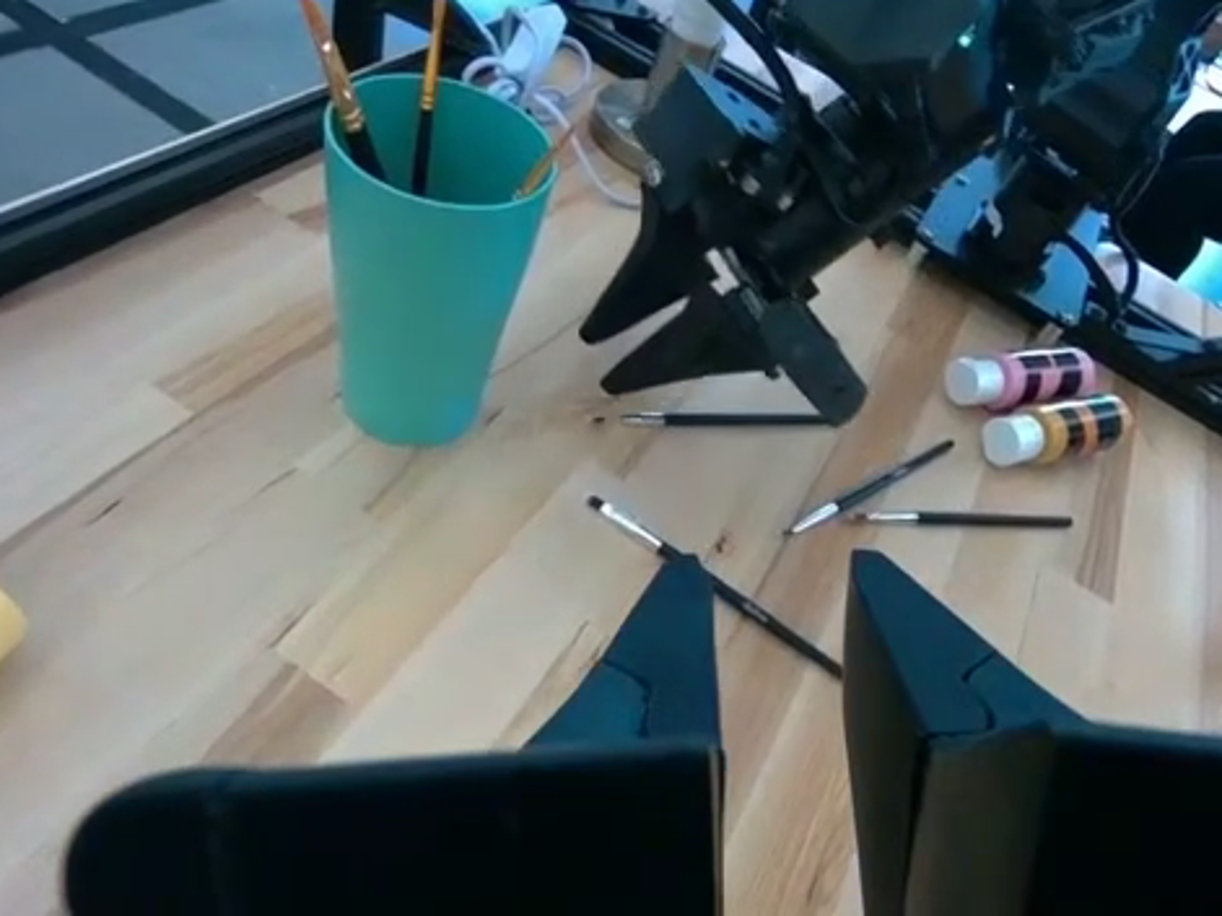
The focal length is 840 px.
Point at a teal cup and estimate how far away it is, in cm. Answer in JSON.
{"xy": [431, 255], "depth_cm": 27.6}
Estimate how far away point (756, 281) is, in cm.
35.5
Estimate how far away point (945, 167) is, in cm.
34.5
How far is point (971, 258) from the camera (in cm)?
58.1
